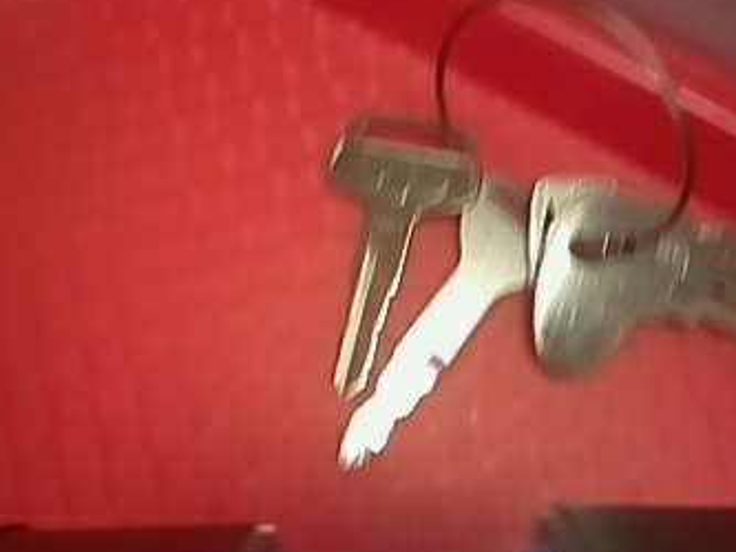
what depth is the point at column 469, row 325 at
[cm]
Around 13.4 cm
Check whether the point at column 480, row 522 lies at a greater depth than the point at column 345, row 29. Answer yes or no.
No
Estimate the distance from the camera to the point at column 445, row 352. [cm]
Around 13.3 cm
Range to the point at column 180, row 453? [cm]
Around 12.8 cm
